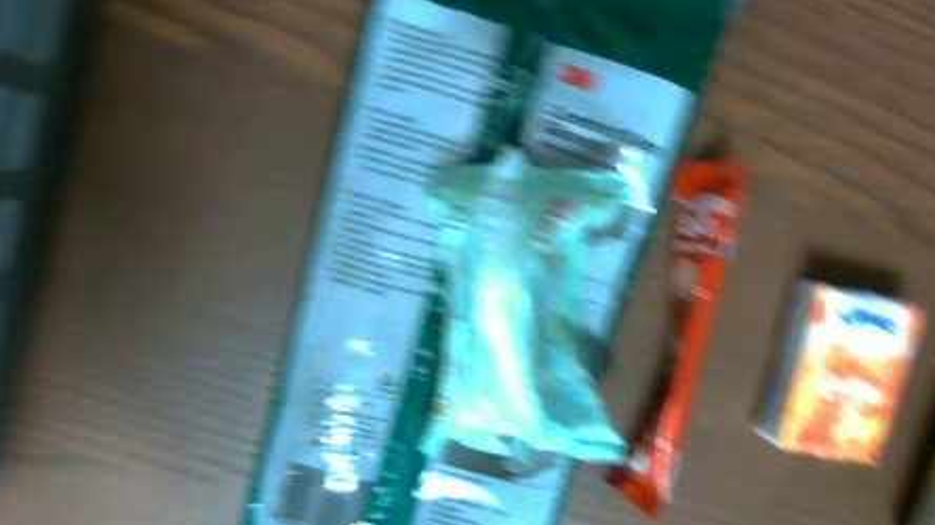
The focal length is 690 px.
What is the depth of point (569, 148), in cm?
27.6
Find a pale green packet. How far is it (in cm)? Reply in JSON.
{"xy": [369, 523], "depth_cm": 30.1}
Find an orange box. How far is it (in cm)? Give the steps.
Location: (851, 340)
Opposite edges: (819, 455), (864, 291)
Size in the image = sqrt((864 - 819)^2 + (455 - 291)^2) = 170 px
Actual size ≈ 7.5 cm
Depth = focal length * actual size / size in the image = 690 * 7.5 / 170 = 30.4 cm
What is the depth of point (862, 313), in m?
0.288
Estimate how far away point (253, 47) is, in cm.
27.1
